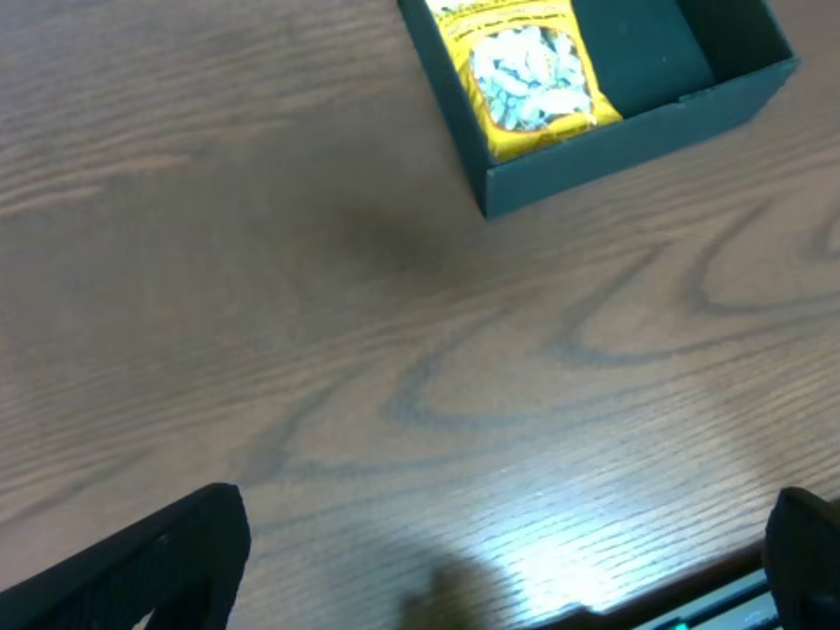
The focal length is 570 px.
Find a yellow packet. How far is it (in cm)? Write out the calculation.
Position in the image: (510, 37)
Endpoints: (464, 85), (580, 36)
Span in pixels = √((580 - 464)² + (85 - 36)²) = 126 px
True span ≈ 8.6 cm
Distance = focal length · true span / span in pixels = 570 · 8.6 / 126 = 38.9 cm
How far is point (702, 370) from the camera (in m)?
0.373
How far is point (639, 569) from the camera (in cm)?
34.9
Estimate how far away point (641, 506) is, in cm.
35.6
